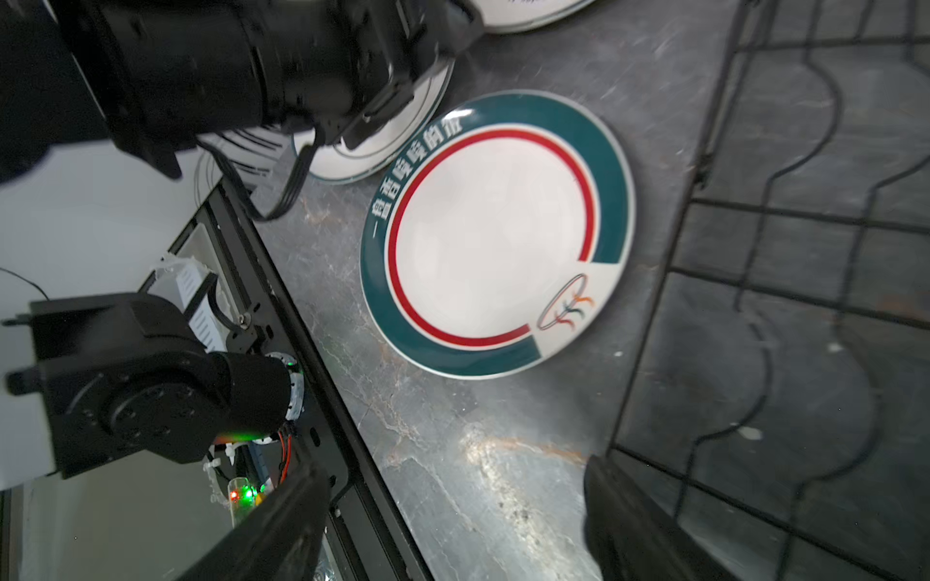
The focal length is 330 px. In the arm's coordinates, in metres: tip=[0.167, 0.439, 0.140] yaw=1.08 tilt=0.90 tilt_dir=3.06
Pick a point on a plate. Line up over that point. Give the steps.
Plate: at (499, 231)
Where the gripper would land: (546, 445)
Error right in the picture: about -0.020 m
Error up in the picture: about 0.135 m
Picture right, in the arm's axes = (cos(yaw), sin(yaw)) = (cos(1.08), sin(1.08)) = (0.471, 0.882)
Picture up, in the arm's axes = (-sin(yaw), cos(yaw)) = (-0.882, 0.471)
Move = error right * picture right + error up * picture up = -0.020 * (0.471, 0.882) + 0.135 * (-0.882, 0.471) = (-0.128, 0.046) m
Goal = tip + move = (0.167, 0.439) + (-0.128, 0.046) = (0.039, 0.485) m
Length of the move = sqrt((-0.128)^2 + 0.046^2) = 0.136 m
Lined up to begin with (within 0.02 m)? 0.136 >= 0.02, so no
